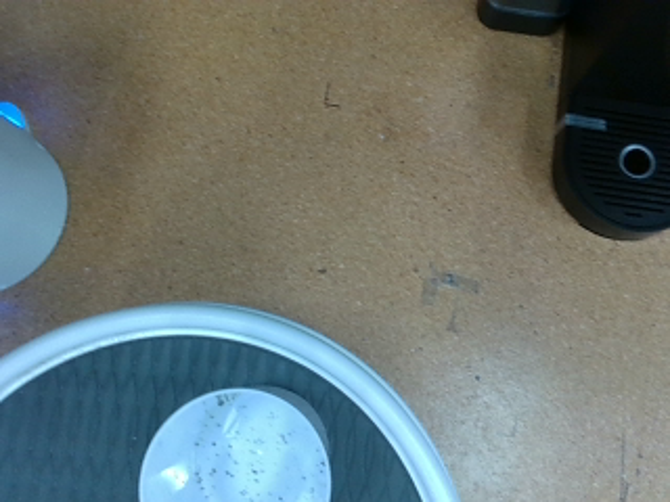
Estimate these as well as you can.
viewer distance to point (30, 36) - 56.4 cm
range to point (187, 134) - 54.7 cm
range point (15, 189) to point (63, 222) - 7.0 cm
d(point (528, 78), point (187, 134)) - 29.8 cm
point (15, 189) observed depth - 46.3 cm
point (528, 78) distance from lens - 55.9 cm
